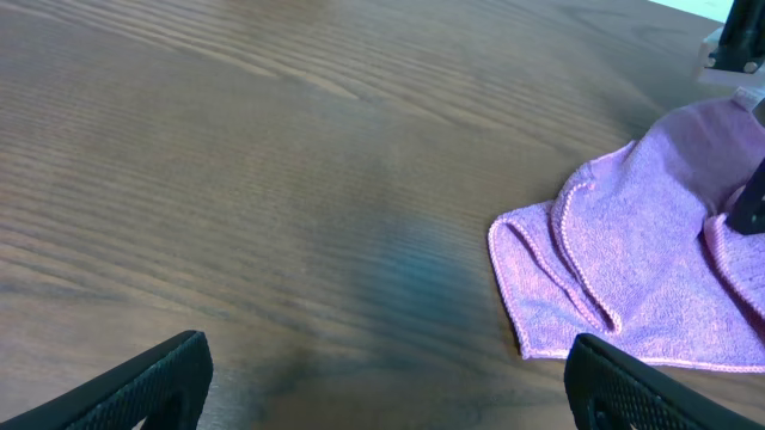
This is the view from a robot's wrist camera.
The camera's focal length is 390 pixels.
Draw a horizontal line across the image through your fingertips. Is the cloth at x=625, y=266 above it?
Yes
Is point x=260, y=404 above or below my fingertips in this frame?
Below
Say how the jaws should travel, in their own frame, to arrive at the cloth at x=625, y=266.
Right: 15.7 centimeters, down: 6.9 centimeters and forward: 14.1 centimeters
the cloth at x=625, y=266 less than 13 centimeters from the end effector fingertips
No
